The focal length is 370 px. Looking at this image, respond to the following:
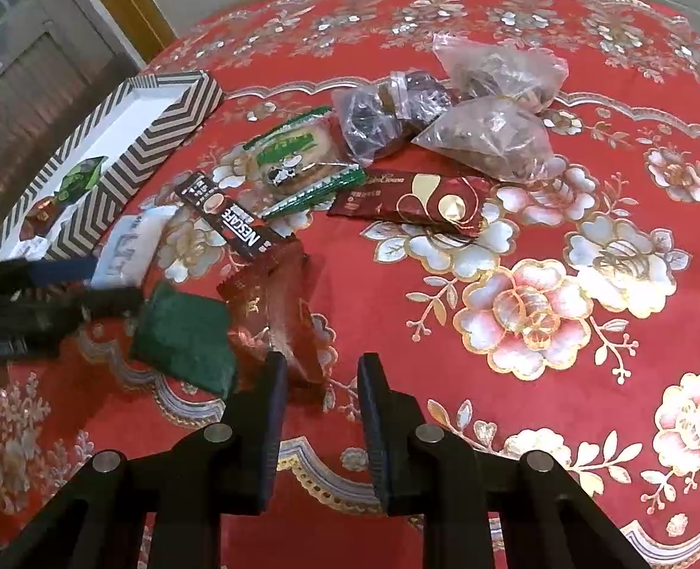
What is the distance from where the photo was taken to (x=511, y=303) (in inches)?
6.07

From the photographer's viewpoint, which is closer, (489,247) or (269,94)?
(489,247)

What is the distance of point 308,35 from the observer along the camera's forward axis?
34.1 centimetres

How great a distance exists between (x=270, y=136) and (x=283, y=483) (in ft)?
0.667

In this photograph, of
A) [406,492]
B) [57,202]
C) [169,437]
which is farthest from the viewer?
[57,202]

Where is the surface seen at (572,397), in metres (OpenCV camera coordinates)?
(0.093, 0.046, 0.127)

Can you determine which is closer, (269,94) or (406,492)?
(406,492)

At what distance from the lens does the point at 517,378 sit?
139 millimetres

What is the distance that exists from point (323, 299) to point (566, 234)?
0.127 metres

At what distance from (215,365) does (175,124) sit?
0.751 ft

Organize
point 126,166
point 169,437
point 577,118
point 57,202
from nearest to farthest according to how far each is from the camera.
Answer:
1. point 169,437
2. point 577,118
3. point 126,166
4. point 57,202

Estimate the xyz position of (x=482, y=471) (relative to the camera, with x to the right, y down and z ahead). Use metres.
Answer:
(0.031, 0.042, 0.072)

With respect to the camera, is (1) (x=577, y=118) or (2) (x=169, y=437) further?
(1) (x=577, y=118)

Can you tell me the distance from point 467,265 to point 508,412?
2.78 inches

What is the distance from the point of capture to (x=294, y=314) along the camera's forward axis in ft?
0.487

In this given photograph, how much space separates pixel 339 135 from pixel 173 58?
1.487 ft

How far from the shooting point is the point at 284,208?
0.679 feet

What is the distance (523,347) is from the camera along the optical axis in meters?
0.144

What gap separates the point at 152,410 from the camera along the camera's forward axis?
0.176 meters

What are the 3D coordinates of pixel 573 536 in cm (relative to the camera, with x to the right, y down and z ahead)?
(4.6, 5.0, 5.0)

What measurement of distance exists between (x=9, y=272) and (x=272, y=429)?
0.197 meters

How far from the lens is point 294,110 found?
0.881ft

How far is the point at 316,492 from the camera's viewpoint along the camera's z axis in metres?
0.138
